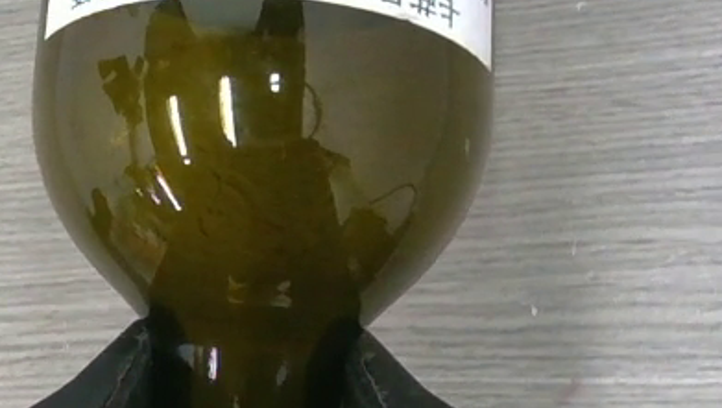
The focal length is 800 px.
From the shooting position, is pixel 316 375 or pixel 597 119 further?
pixel 597 119

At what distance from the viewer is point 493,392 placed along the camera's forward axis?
21.9cm

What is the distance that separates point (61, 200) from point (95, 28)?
0.028 m

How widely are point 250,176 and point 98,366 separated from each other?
3.9 cm

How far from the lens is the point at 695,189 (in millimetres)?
222

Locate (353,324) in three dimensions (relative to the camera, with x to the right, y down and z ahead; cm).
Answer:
(-0.1, 1.8, 12.1)

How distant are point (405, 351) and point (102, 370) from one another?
0.398ft

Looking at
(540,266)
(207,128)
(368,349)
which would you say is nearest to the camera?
(207,128)

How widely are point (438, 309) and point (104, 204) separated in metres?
0.130

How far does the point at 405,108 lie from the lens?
0.355 ft

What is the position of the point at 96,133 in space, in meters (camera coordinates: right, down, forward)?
(-0.037, -0.010, 0.109)

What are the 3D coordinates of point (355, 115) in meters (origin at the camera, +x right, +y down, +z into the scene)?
(-0.001, -0.011, 0.106)

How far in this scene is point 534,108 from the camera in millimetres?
228

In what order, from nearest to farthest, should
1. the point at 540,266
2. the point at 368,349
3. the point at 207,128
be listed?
the point at 207,128
the point at 368,349
the point at 540,266

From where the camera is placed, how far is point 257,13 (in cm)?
10.1

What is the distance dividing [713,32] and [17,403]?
8.84 inches

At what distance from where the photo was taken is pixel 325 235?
10.8 cm

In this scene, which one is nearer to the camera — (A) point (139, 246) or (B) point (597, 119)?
(A) point (139, 246)

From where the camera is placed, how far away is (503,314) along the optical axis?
0.727ft

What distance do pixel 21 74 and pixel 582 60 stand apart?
6.62 inches

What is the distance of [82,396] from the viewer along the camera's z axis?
10.1cm

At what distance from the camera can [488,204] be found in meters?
0.226

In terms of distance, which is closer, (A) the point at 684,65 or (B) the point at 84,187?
(B) the point at 84,187
